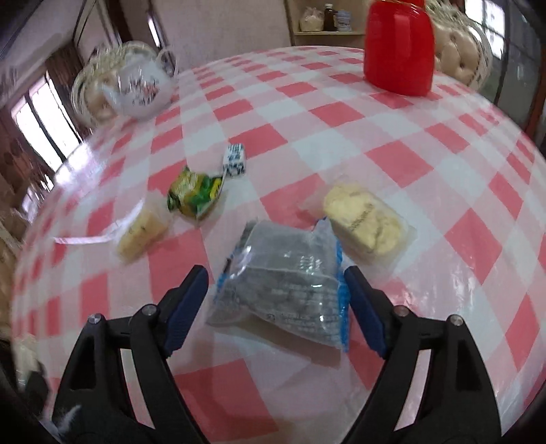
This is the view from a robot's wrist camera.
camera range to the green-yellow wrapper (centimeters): 16.5
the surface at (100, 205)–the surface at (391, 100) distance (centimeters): 45.3
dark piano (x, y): No dark piano in this image
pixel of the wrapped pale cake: (365, 222)
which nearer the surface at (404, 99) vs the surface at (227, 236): surface at (227, 236)
